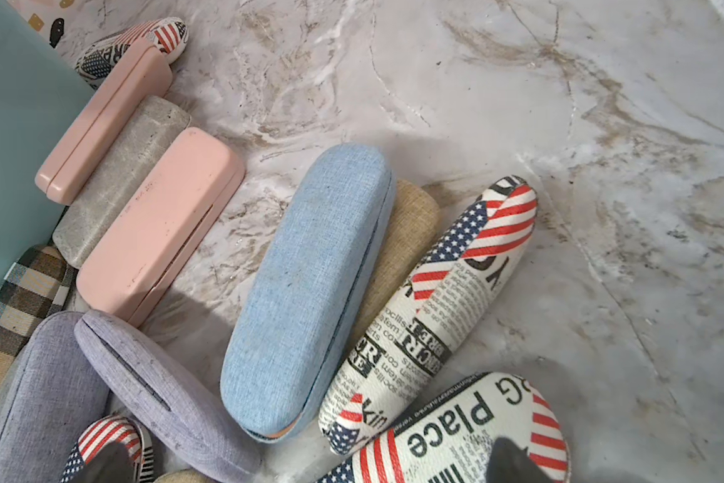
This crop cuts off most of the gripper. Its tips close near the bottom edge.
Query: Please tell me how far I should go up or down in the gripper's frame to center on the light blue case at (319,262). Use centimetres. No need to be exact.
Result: down 3 cm
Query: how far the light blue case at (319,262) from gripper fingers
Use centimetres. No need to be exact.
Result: 13 cm
